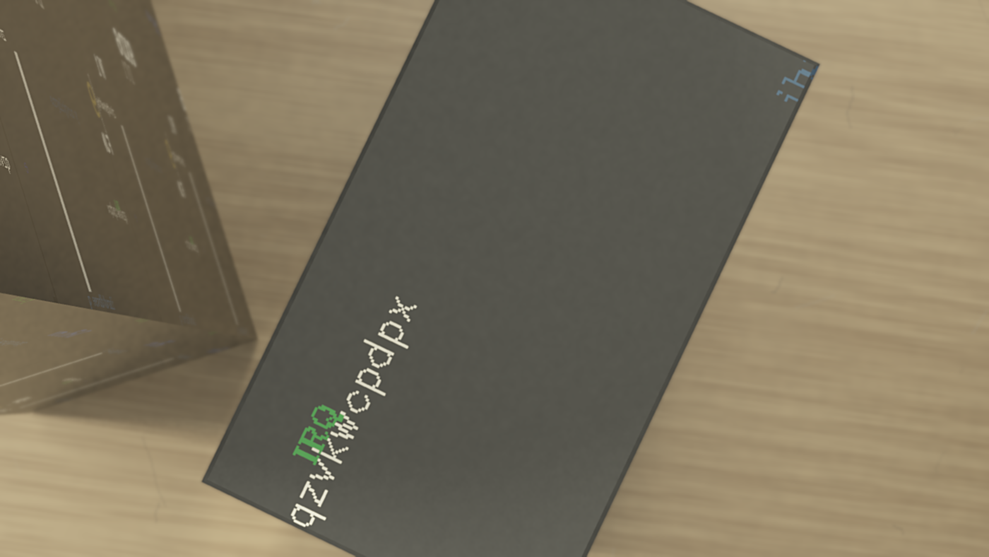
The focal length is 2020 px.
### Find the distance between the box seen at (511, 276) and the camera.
297 mm

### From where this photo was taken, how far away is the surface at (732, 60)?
298 mm

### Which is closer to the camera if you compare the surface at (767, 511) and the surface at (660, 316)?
the surface at (660, 316)

